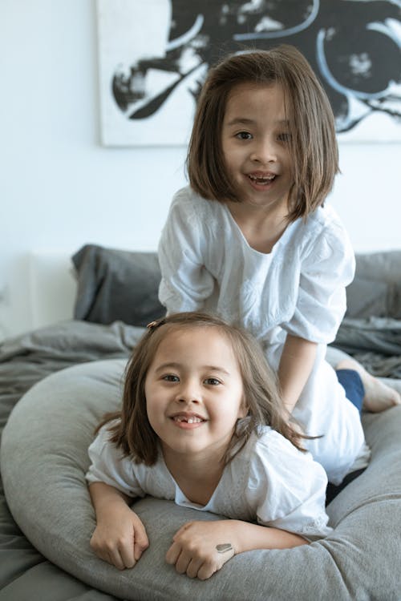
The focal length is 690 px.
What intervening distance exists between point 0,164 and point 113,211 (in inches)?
22.7

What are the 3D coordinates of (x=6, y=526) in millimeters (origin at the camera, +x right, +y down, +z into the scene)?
(-386, 452, 1380)

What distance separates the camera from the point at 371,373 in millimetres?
2299

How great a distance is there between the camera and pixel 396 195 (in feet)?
10.8

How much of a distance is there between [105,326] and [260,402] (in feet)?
5.27

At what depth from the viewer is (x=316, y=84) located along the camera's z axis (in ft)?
4.41

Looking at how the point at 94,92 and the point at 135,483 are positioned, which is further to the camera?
the point at 94,92

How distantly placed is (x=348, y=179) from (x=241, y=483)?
230cm

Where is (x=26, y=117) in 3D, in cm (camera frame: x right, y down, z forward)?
(-81, -85, 323)

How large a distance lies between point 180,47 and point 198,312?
84.1 inches

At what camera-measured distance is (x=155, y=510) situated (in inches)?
48.8

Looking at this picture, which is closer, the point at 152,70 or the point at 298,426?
the point at 298,426

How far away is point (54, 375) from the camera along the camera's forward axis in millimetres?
1912

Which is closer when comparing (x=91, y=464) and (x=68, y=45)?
(x=91, y=464)

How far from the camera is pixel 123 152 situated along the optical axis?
10.6 ft

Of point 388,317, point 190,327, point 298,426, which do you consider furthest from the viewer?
point 388,317

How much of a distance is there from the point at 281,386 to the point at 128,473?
38cm

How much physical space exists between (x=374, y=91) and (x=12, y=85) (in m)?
1.66

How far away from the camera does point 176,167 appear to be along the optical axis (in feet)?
10.6

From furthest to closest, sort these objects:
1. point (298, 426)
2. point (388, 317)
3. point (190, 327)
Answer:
point (388, 317) > point (298, 426) > point (190, 327)

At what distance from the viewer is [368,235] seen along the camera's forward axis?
130 inches

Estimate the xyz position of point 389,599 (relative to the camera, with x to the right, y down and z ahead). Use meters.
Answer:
(0.28, 0.45, 1.04)

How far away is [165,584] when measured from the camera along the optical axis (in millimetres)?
1072
